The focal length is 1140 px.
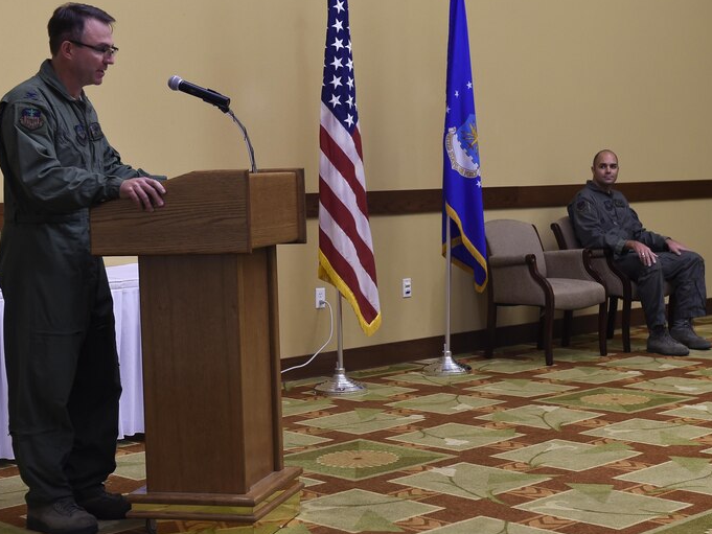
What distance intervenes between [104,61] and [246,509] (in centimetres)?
140

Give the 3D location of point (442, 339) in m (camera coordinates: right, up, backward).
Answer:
(0.54, -0.45, -7.14)

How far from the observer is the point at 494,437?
187 inches

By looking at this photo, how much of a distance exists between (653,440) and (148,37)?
3.04 meters

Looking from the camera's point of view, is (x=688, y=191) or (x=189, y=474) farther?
(x=688, y=191)

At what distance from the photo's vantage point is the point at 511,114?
7494mm

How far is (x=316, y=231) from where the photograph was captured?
6392 mm

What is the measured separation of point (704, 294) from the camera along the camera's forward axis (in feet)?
24.0

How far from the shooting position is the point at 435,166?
7.06 metres

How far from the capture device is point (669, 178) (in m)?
8.72

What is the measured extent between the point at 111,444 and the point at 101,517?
0.23 meters

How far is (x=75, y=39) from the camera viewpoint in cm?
340

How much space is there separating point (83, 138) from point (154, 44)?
2243 mm

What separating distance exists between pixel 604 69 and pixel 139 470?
5.10 m

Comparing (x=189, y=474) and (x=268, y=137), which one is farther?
(x=268, y=137)

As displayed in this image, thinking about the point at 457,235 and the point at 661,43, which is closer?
the point at 457,235

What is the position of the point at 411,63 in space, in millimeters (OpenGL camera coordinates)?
(334, 1228, -6870)

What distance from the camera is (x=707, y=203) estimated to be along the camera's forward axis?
29.7 feet

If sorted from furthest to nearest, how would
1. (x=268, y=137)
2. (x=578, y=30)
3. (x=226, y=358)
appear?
(x=578, y=30) > (x=268, y=137) > (x=226, y=358)

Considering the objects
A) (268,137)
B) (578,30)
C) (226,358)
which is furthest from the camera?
(578,30)

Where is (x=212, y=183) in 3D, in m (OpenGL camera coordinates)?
(-0.39, 0.23, -3.15)

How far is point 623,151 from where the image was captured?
8.32 m

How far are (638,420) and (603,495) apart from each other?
1.33 metres
